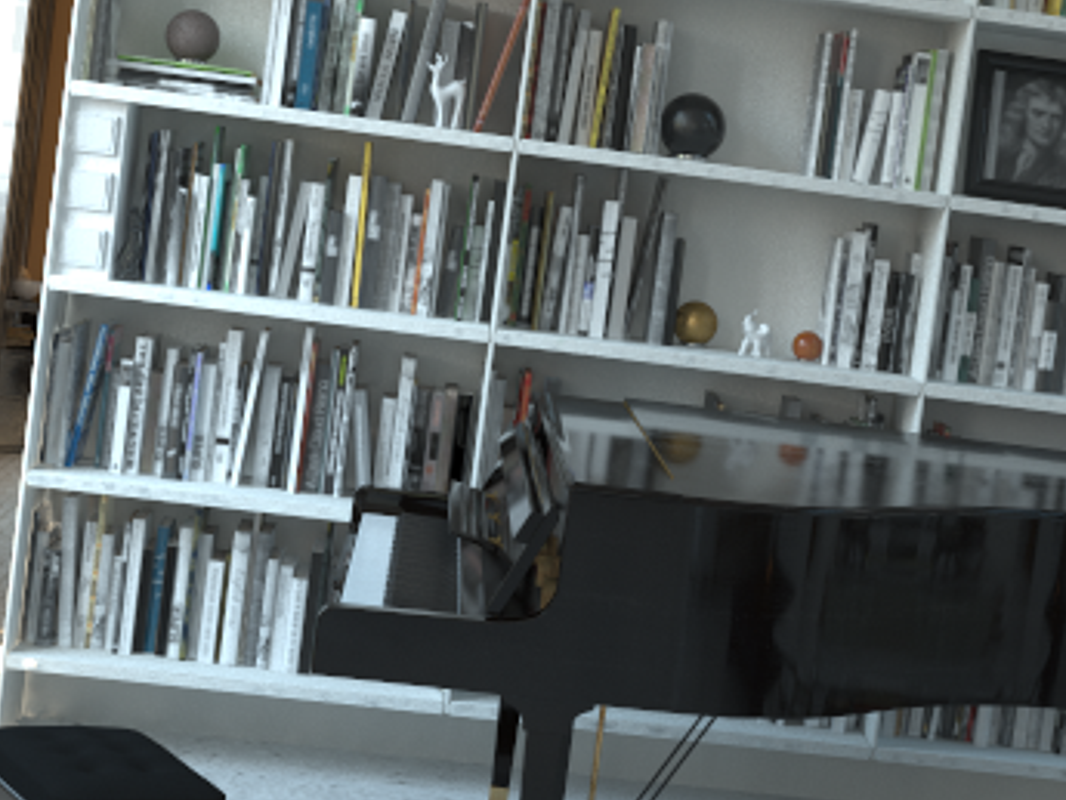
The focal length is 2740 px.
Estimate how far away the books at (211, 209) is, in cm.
534.9
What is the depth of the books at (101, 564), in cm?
539.1
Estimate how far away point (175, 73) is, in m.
5.32
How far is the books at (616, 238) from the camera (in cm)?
546.0
